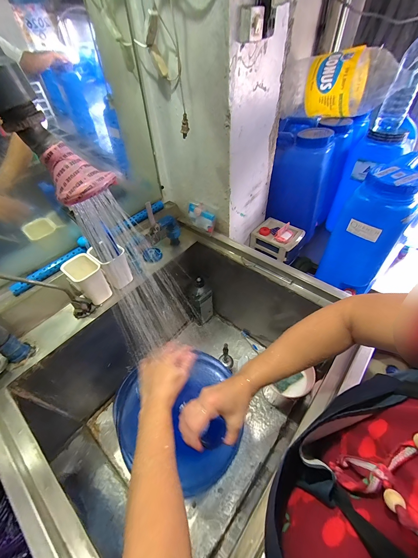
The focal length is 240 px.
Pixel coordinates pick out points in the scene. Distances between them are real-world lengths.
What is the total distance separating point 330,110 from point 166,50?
65.4 centimetres

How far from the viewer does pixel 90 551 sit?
346 mm

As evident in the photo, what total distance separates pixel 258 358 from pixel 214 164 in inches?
19.81

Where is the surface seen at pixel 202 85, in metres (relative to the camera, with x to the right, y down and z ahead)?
(-0.014, -0.430, 0.529)

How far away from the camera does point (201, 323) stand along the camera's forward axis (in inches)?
38.98

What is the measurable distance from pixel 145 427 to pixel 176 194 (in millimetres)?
683

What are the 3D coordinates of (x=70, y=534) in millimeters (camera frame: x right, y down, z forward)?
(-208, 384, 360)

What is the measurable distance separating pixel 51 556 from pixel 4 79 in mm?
564

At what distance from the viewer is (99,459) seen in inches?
28.55

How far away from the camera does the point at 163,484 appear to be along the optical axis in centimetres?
28.1

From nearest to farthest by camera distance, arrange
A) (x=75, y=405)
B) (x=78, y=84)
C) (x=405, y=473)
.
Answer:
(x=405, y=473) < (x=75, y=405) < (x=78, y=84)

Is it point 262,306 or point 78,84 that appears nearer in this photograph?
point 262,306

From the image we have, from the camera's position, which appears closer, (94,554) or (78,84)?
(94,554)

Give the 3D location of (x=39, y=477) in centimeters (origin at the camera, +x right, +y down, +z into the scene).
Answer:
(-28.5, 33.4, 40.0)

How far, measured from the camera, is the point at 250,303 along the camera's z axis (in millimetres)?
1024

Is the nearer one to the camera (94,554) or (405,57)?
(94,554)

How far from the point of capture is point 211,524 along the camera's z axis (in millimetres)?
615

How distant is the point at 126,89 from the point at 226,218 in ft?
1.507

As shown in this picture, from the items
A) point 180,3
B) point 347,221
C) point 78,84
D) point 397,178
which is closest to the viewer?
point 180,3

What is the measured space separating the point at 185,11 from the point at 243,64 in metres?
0.144

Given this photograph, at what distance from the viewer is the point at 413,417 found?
20.1cm

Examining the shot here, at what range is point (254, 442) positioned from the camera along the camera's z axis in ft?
2.379

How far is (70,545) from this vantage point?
34.9cm
